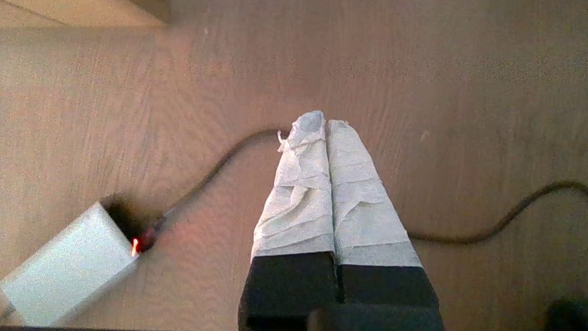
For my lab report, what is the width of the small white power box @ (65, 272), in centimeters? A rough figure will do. 11 centimeters
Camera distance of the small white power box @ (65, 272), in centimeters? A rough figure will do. 57 centimeters
